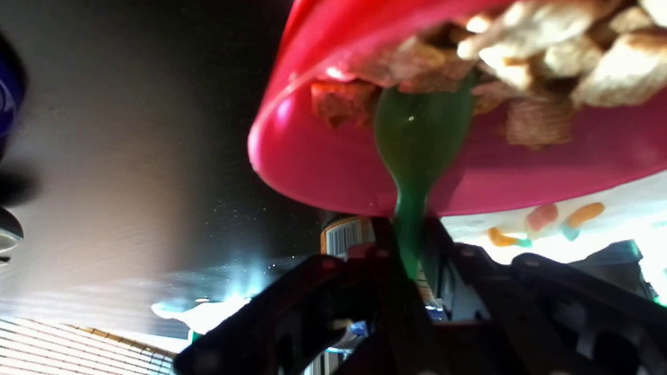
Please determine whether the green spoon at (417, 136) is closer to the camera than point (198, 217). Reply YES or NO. YES
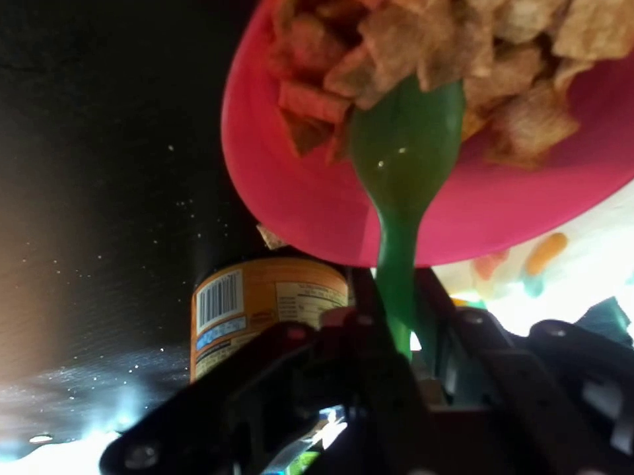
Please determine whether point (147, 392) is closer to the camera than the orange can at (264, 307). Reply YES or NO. NO
